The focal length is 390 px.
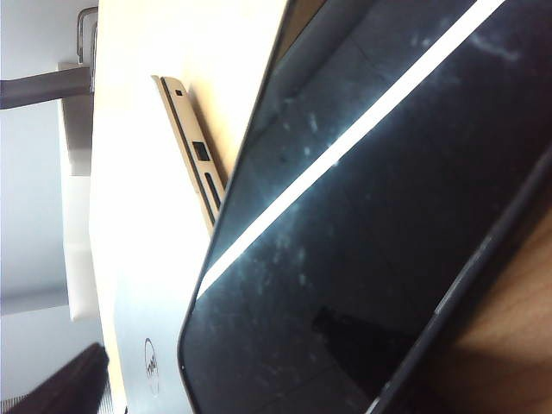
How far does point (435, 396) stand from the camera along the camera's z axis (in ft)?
0.28

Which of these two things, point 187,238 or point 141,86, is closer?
point 187,238

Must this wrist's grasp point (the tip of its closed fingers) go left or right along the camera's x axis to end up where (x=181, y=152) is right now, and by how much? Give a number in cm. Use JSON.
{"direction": "left", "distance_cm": 3.9}

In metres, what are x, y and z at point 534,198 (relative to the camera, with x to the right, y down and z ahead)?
(0.042, -0.001, 0.066)

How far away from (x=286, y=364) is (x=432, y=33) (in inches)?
3.44

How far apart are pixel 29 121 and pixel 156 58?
8.452 ft

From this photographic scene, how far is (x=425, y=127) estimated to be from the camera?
0.08 meters

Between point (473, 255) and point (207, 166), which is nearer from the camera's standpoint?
point (473, 255)

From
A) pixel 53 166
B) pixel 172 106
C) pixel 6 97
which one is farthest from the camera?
pixel 53 166

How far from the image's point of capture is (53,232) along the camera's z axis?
302.9cm

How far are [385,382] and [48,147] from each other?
291.1cm

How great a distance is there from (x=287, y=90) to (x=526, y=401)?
0.09m

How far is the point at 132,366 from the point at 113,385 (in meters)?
0.32

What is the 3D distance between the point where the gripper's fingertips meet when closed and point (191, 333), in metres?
0.06

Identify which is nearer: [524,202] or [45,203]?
[524,202]

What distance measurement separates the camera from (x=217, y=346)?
13.4cm

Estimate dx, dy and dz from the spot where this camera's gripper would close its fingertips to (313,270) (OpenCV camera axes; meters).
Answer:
(0.017, -0.021, 0.004)

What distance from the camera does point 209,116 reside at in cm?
19.8

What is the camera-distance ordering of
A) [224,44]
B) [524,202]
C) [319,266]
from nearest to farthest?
[524,202] → [319,266] → [224,44]

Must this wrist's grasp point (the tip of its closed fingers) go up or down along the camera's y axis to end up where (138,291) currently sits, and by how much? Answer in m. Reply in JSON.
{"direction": "down", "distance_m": 0.024}

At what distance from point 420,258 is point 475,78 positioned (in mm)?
35

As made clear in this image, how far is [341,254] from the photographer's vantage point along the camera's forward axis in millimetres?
93

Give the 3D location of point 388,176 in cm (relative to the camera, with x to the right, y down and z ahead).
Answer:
(2.3, -0.6, 8.5)

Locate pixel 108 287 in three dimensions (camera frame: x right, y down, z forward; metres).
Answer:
(-0.243, 0.115, 0.554)

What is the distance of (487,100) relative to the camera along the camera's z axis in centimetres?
6.9

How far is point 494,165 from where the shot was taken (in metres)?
0.07

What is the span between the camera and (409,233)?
81mm
